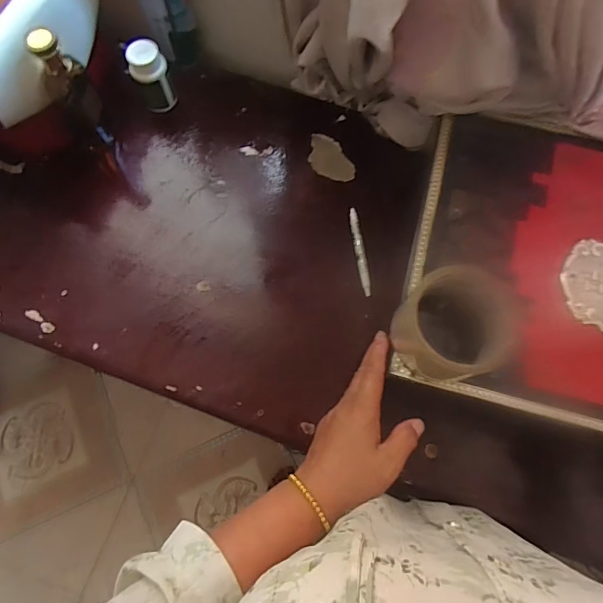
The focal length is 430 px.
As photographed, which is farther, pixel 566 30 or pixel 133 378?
pixel 133 378

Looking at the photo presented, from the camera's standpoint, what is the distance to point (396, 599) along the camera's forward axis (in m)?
0.200

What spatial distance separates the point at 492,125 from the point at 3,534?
1428 mm

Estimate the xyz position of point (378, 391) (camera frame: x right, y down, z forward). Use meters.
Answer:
(0.067, 0.078, 0.373)

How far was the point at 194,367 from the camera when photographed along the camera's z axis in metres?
0.505

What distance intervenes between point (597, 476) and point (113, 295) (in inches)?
27.16

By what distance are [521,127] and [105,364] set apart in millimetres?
546

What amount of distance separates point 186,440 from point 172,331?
33.39 inches

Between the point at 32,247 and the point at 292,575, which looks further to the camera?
the point at 32,247

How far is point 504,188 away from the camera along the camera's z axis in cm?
43.9

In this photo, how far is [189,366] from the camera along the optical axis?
1.660 feet

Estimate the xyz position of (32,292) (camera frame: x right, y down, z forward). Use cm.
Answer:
(-33.2, -1.2, 52.7)

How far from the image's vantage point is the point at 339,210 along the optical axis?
566 mm

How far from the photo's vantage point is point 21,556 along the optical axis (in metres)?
1.111

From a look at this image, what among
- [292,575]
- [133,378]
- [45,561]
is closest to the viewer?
[292,575]

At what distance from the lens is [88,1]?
0.514m

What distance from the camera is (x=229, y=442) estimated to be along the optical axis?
126.3 cm

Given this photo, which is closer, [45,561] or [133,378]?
[133,378]

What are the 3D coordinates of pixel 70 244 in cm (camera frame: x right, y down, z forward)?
(-29.7, -7.3, 54.7)

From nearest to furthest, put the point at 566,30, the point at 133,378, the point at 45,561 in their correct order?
the point at 566,30 < the point at 133,378 < the point at 45,561

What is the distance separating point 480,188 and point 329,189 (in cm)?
20.3

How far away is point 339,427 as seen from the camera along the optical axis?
357 mm

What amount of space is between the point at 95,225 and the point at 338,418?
0.408 metres
